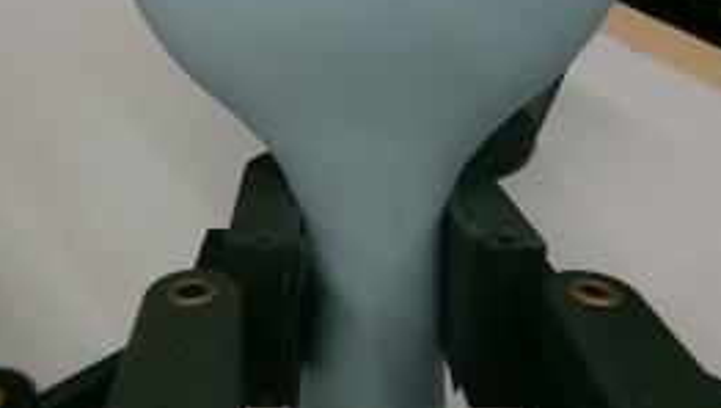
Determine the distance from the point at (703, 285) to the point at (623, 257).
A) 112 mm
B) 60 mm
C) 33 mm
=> C)
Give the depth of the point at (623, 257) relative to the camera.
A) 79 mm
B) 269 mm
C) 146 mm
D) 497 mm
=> B)
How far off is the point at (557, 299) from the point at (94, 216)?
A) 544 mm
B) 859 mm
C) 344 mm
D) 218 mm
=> D)
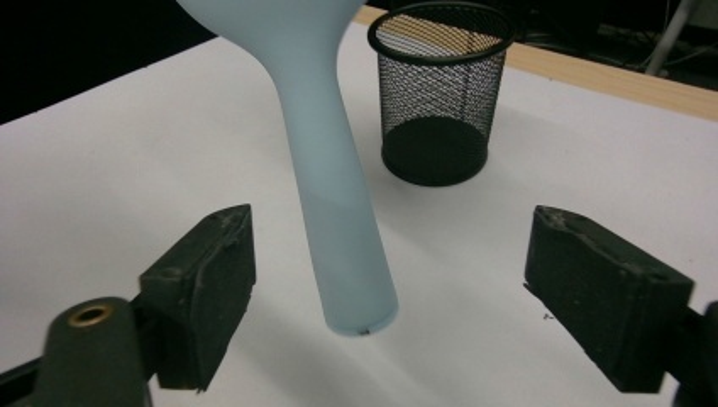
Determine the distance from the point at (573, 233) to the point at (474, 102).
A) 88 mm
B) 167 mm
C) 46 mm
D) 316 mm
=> B)
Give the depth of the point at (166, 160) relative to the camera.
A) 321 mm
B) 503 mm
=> A)
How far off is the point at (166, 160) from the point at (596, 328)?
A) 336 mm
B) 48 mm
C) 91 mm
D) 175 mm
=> A)
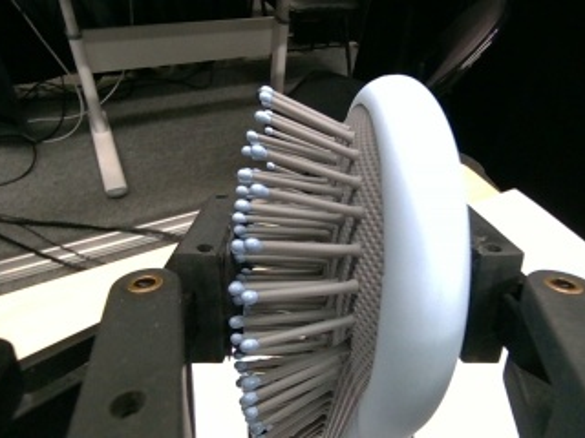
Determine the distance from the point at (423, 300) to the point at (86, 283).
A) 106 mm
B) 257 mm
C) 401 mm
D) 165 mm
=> C)
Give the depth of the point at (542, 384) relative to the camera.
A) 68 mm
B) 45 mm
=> A)
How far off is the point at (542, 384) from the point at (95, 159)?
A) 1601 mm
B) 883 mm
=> A)
